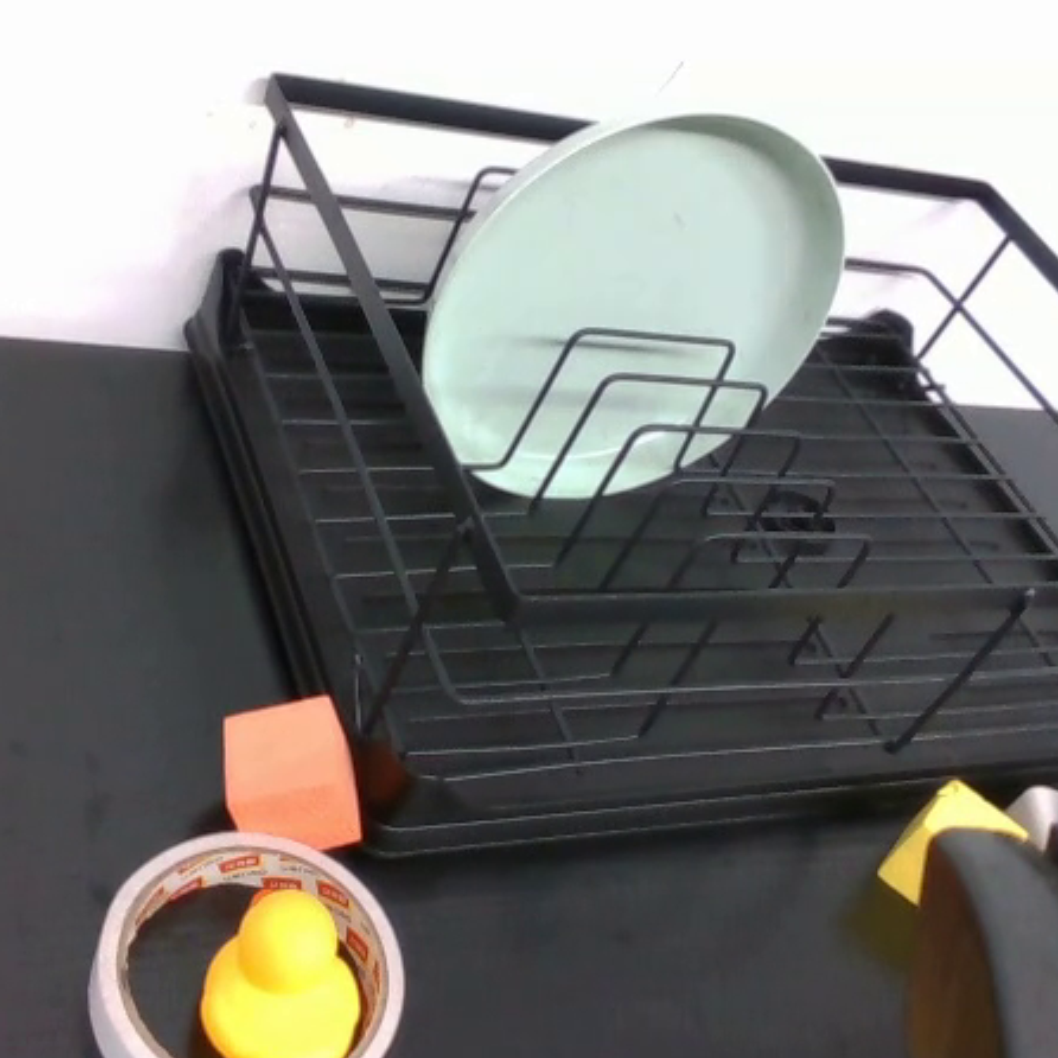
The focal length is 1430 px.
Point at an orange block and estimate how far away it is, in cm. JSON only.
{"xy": [288, 776], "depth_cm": 48.0}
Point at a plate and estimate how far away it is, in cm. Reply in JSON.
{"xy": [696, 226], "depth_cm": 61.1}
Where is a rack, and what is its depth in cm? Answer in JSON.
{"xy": [715, 610], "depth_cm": 51.0}
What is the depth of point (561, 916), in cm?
52.0
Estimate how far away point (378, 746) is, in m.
0.498
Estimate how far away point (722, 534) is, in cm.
72.9
